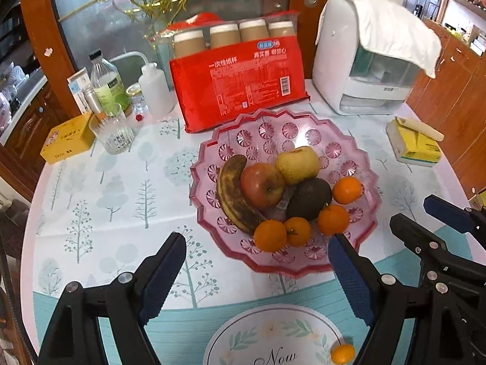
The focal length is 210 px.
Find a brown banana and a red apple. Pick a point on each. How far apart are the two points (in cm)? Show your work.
Brown banana: pixel (243, 216), depth: about 26.2 cm
Red apple: pixel (262, 182), depth: about 28.2 cm
Offset across the image: about 5.0 cm
Depth offset = 28.2 - 26.2 = 2.0 cm
Straight-line distance = sqrt(offset across the image^2 + depth offset^2) = sqrt(5.0^2 + 2.0^2) = 5.4 cm
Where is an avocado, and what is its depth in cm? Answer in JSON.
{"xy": [313, 193], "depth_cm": 28.4}
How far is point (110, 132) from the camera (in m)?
0.34
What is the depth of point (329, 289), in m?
0.26
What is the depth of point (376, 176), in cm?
28.2
